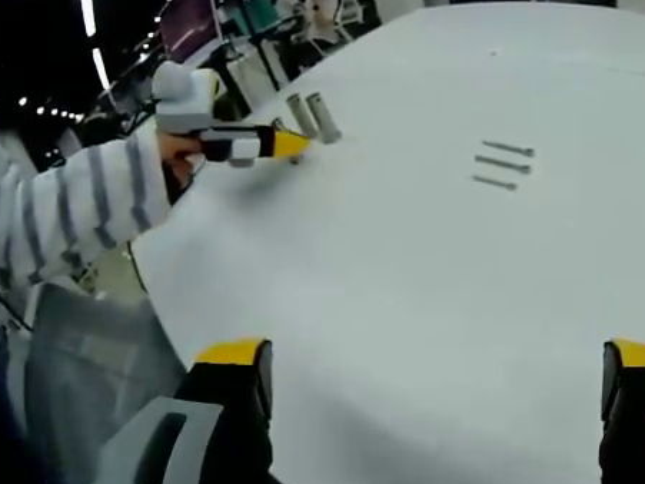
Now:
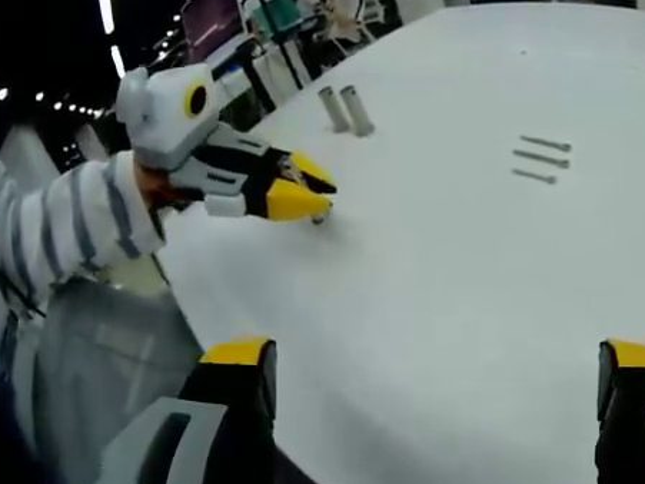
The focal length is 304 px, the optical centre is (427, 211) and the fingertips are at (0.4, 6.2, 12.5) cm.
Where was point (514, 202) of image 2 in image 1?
[473, 210]
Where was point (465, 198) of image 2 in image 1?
[425, 206]
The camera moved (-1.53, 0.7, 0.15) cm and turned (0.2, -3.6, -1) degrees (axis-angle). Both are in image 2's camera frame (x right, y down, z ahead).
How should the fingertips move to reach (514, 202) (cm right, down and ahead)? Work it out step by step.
Same point in image 1: (473, 210)
Lens distortion: too large to triangulate
Estimated depth ≈ 22.7 cm
Right of the camera ≈ 6.7 cm
Down from the camera ≈ -0.7 cm
Offset = (right, down, depth) − fingertips = (6.7, -0.7, 22.7) − (0.4, 6.2, 12.5) = (6.3, -6.9, 10.2) cm
Between the fingers? no
